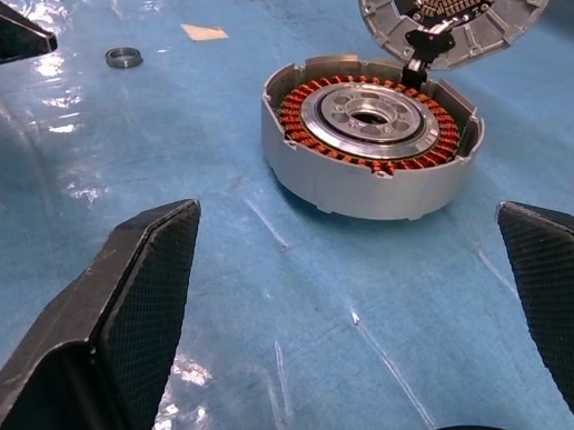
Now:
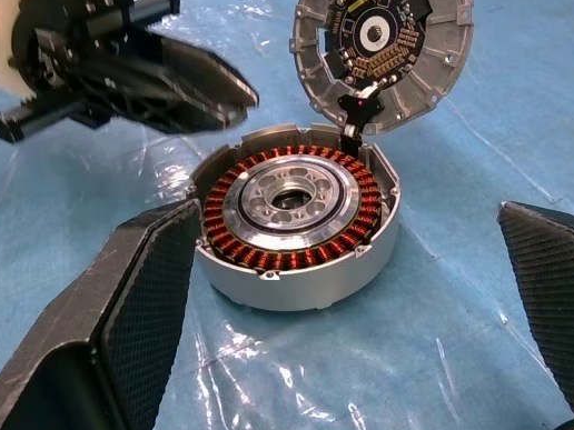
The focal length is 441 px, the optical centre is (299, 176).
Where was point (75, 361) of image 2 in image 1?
on the gripper
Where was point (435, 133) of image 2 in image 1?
hidden
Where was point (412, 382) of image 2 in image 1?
[249, 414]
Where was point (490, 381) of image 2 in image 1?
[342, 407]
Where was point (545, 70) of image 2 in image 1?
hidden
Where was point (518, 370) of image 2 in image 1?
[376, 392]
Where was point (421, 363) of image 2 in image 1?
[263, 389]
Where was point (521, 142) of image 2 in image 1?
hidden
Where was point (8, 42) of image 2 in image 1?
out of view
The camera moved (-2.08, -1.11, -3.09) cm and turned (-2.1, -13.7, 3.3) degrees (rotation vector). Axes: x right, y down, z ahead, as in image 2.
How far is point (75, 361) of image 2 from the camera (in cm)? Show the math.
Same point in image 1: it moves with the camera, so can't triangulate
Depth ≈ 5.7 cm
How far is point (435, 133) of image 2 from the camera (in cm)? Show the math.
Same point in image 1: hidden, so can't triangulate
Depth ≈ 26.2 cm
